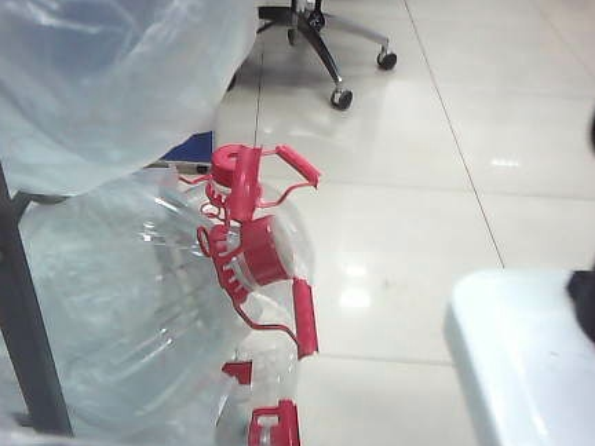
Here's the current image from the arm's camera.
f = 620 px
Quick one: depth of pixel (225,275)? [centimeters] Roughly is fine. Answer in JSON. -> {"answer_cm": 54}
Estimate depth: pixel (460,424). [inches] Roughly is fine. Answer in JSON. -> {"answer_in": 44}
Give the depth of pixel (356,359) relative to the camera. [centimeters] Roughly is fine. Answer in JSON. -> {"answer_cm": 119}
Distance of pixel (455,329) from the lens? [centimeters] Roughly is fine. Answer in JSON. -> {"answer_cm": 31}
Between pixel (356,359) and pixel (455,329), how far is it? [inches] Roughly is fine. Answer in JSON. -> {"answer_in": 36}
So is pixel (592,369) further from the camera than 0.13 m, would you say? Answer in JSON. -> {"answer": true}
